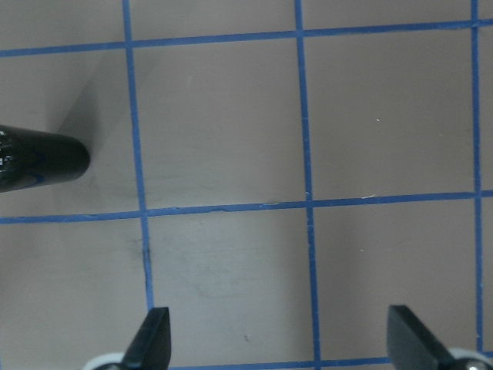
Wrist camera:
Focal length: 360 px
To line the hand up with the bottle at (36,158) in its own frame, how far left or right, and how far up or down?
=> Left by 0.241 m and up by 0.063 m.
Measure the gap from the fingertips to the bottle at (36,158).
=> 0.339 m.
